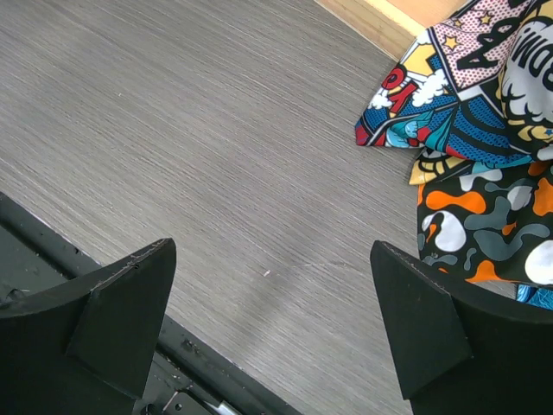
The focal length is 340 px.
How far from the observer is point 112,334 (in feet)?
0.308

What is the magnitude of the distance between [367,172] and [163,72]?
0.282 metres

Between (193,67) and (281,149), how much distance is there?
15.7cm

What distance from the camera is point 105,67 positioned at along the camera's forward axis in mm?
427

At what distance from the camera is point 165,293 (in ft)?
0.450

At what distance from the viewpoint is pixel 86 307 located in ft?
0.267

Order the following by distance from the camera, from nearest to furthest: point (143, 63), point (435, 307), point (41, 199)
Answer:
point (435, 307) → point (41, 199) → point (143, 63)

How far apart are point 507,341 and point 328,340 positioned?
315mm

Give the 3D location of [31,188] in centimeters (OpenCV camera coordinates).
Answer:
(-29.0, -2.2, 39.4)

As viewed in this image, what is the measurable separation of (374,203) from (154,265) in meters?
0.304

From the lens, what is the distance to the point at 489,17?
363 mm

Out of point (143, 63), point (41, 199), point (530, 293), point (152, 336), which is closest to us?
point (152, 336)

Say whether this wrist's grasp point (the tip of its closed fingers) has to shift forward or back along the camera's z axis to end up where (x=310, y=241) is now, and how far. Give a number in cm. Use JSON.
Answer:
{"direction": "forward", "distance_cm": 22.6}

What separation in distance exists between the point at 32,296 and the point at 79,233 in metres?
0.346

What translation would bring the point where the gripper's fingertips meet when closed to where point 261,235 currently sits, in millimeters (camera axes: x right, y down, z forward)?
(-16, 14, 229)

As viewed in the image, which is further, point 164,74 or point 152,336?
point 164,74

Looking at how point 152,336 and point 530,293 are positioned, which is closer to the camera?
point 152,336

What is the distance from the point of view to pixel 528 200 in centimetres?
29.7

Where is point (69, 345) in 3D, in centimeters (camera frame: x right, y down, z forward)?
(-4.6, 3.1, 7.5)

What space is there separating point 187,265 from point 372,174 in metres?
0.234

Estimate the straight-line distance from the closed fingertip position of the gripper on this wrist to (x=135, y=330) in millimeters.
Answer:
63

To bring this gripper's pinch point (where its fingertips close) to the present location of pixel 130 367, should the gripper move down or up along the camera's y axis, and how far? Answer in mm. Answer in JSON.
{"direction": "down", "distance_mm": 32}

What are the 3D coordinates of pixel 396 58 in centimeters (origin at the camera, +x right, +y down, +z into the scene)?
(14.8, -18.5, 41.9)

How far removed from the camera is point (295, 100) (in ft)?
1.356

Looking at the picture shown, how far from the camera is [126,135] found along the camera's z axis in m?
0.406

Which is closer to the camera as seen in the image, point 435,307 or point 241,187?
point 435,307

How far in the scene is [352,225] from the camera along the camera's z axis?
1.243 ft
